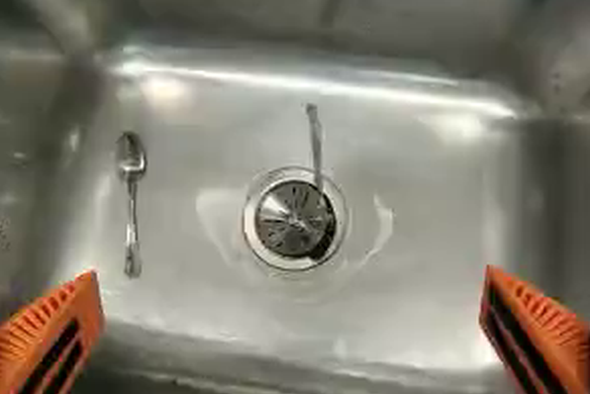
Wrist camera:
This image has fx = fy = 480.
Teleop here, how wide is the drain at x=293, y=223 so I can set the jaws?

I'd say 11.0cm.

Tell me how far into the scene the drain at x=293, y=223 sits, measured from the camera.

That's 53.9cm.

